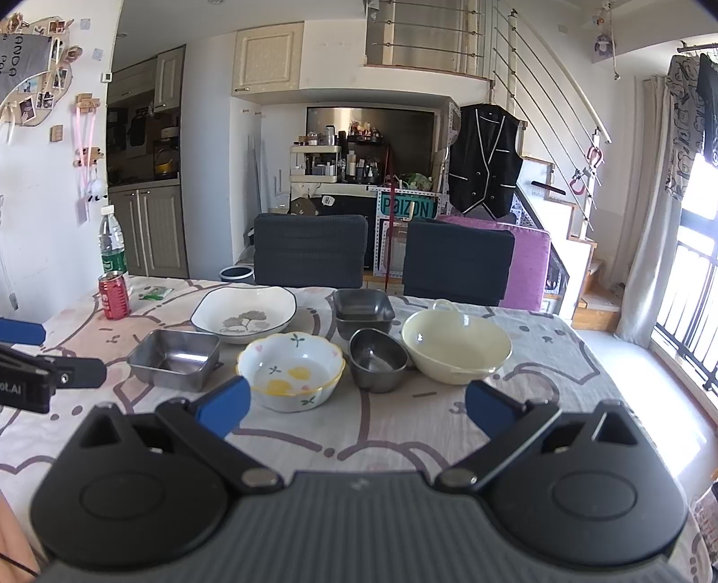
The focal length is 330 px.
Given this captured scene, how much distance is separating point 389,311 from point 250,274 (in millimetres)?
1778

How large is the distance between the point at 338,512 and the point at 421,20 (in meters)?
2.587

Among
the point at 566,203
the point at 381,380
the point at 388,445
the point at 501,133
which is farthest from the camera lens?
the point at 566,203

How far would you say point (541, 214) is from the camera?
1959 millimetres

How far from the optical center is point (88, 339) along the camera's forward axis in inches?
19.79

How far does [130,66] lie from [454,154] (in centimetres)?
273.4

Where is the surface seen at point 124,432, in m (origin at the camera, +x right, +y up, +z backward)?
(-0.056, -0.030, -0.061)

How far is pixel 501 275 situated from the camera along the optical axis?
111.6cm

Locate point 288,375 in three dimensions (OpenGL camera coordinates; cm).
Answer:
(-9.7, -9.8, -45.4)

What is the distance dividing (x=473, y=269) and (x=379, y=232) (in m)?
1.132

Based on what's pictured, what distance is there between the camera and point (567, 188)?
6.131ft

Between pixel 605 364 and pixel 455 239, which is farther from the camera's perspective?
pixel 605 364

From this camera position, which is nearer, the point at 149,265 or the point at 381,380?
the point at 381,380

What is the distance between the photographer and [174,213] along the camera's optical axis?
223.9 cm

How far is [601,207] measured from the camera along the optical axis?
2261 mm

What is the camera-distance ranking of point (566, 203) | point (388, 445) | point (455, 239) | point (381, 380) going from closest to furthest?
point (388, 445) → point (381, 380) → point (455, 239) → point (566, 203)

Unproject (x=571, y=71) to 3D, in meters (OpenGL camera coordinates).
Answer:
(1.768, 1.928, -1.811)

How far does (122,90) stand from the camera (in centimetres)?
186.6

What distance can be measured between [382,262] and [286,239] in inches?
48.50

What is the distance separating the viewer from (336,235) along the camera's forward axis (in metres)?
1.099

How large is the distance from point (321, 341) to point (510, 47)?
223.1 cm

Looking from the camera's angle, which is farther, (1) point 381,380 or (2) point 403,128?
(2) point 403,128

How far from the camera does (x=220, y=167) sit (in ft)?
6.727
